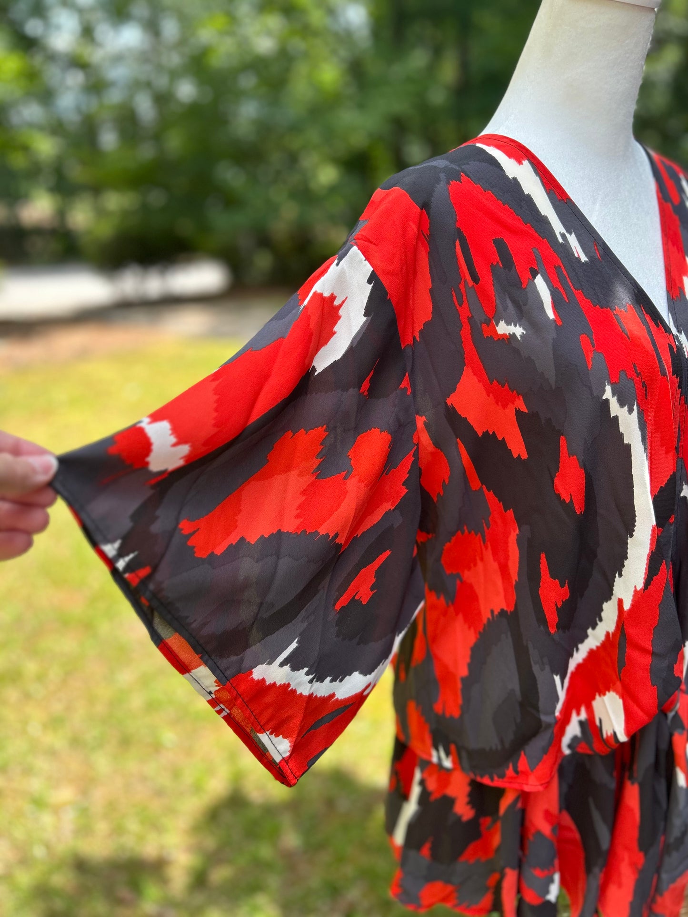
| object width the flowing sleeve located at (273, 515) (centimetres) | 24 |
